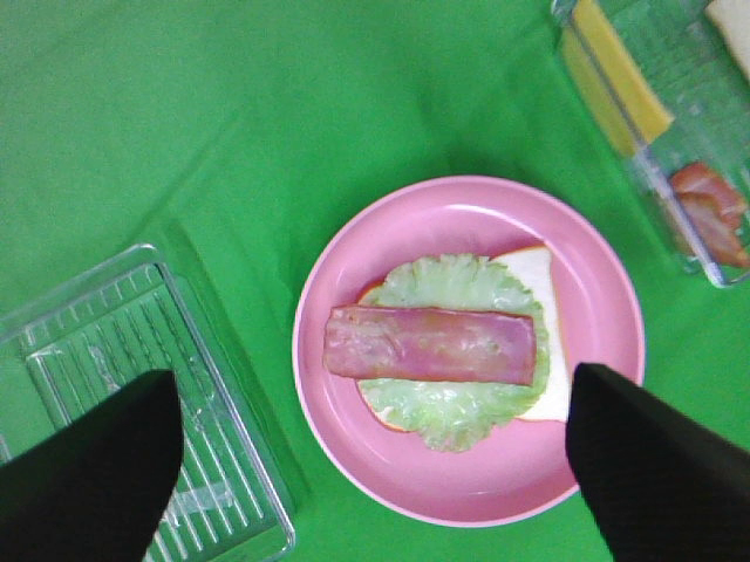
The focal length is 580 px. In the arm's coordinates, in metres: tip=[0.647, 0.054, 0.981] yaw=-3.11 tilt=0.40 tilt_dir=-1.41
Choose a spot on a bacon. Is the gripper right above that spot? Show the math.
Bacon: pixel (429, 344)
Where the gripper would land: (383, 320)
Offset right in the image ≈ 0.028 m
Offset up in the image ≈ -0.014 m
Image right, in the arm's axes = (cos(yaw), sin(yaw)) = (cos(-3.11), sin(-3.11)) = (-1.000, -0.032)
Image up, in the arm's axes = (-sin(yaw), cos(yaw)) = (0.032, -1.000)
Move = offset right × image right + offset up × image up = 0.028 × (-1.000, -0.032) + (-0.014) × (0.032, -1.000) = (-0.028, 0.013) m
Target = tip + move = (0.647, 0.054) + (-0.028, 0.013) = (0.619, 0.067) m
Distance to move = √((-0.028)² + 0.013²) = 0.031 m
Lined up (within 0.02 m)? 0.031 ≥ 0.02, so no
